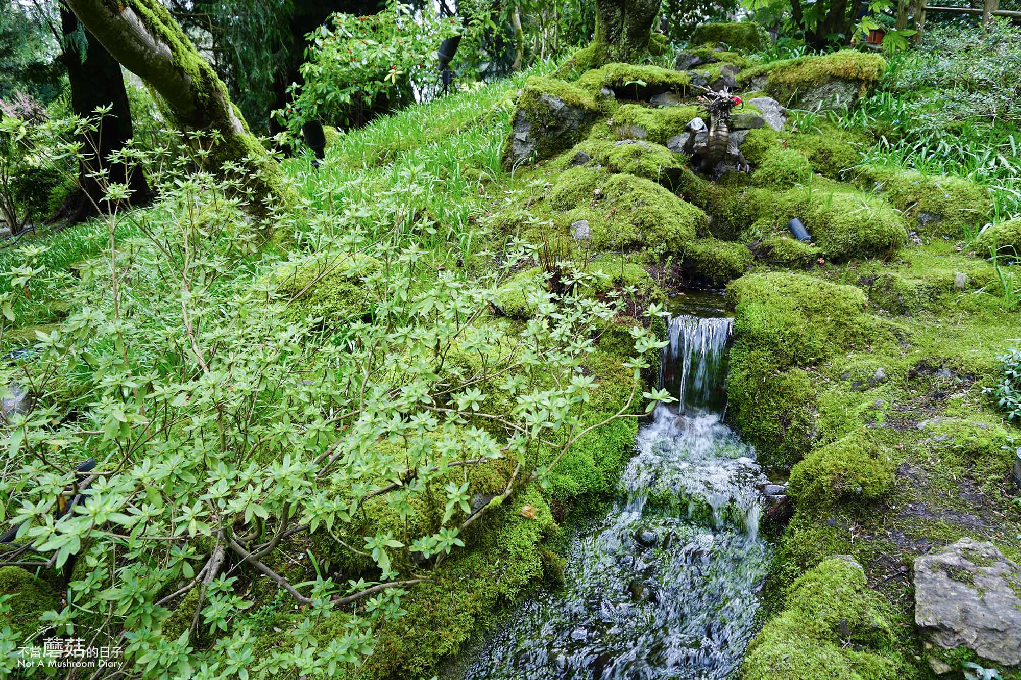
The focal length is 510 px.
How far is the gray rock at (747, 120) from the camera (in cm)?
564.5
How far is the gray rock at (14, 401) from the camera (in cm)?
302.5
